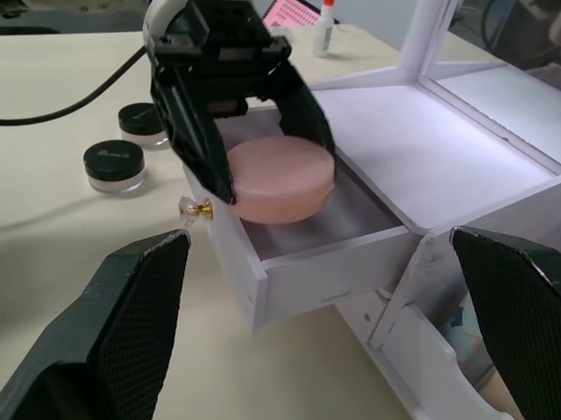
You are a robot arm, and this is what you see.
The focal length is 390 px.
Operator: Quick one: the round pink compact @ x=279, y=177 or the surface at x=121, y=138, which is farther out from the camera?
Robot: The surface at x=121, y=138.
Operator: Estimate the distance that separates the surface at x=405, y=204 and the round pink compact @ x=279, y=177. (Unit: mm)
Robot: Around 81 mm.
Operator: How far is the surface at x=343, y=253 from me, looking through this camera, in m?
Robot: Around 0.186 m.
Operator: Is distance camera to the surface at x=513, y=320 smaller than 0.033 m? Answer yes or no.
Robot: No.
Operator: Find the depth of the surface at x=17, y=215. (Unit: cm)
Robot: Around 33.1 cm.
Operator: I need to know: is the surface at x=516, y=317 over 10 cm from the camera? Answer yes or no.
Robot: No.
